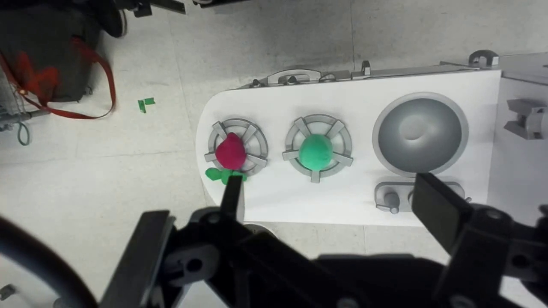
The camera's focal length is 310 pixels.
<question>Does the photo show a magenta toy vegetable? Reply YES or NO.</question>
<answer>YES</answer>
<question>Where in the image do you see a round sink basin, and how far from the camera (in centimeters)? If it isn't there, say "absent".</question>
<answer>(421, 134), 61.9 centimetres</answer>
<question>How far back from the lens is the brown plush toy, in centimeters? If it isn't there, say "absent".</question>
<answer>absent</answer>
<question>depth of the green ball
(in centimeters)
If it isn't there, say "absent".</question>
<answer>around 58.1 centimetres</answer>
